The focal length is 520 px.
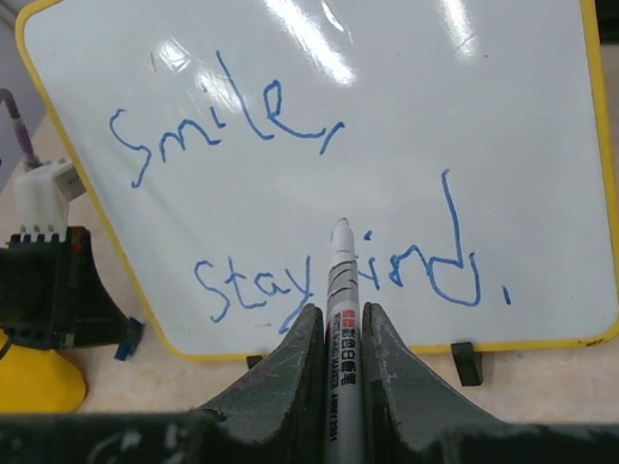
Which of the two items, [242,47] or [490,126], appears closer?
[490,126]

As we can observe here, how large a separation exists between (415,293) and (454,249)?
0.04 metres

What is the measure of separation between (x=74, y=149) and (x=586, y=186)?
34.0cm

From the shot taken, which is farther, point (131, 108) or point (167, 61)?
point (131, 108)

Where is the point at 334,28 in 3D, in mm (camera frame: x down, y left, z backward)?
(-108, -14, -276)

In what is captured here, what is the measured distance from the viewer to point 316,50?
28.5cm

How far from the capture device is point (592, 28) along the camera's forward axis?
8.85 inches

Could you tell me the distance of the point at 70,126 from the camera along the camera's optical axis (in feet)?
1.25

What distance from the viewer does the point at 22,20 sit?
360 mm

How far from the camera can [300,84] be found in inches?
11.69

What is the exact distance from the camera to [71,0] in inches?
13.29

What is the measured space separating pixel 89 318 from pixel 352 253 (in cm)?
35.3

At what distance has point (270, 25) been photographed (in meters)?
0.29

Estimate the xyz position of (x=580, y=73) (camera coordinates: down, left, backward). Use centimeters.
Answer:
(-7.5, -12.8, -23.4)

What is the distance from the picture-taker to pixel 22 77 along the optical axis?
914mm

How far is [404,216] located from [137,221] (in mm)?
203

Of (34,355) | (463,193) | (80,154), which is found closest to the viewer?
(463,193)

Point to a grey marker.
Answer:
(342, 347)
